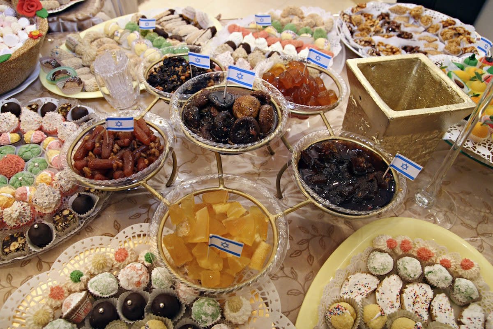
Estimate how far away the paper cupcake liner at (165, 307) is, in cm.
45.7
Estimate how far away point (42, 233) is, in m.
0.51
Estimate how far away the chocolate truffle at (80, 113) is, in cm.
65.7
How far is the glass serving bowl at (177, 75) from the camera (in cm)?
68.1
